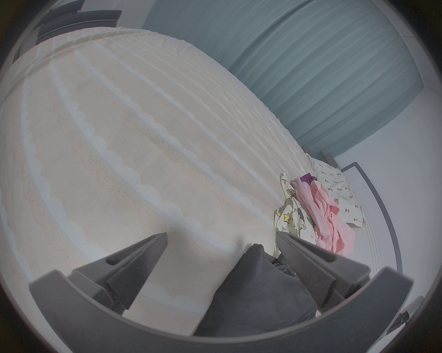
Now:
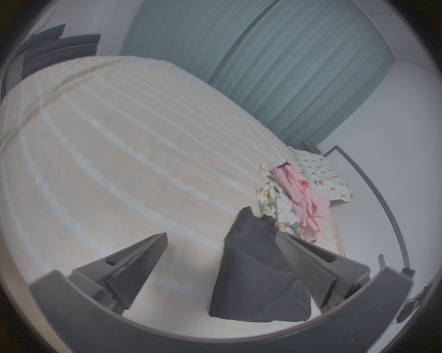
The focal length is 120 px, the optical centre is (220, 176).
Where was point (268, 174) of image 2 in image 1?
[290, 187]
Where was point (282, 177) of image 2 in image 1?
[307, 195]
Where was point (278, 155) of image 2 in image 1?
[298, 162]
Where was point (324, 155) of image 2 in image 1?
[341, 170]
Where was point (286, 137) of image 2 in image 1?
[304, 143]
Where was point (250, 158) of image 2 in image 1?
[270, 162]
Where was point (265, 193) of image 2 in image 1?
[285, 218]
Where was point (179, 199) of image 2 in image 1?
[144, 228]
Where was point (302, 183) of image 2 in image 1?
[331, 208]
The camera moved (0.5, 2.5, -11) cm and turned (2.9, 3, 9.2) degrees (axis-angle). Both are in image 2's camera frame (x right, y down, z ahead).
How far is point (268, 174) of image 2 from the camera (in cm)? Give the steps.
In image 1: (290, 187)
Lens distortion: too large to triangulate
Depth by eye ≈ 42.5 cm
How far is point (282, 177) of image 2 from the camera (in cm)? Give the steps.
In image 1: (307, 195)
Lens distortion: too large to triangulate
Depth by eye ≈ 38.3 cm
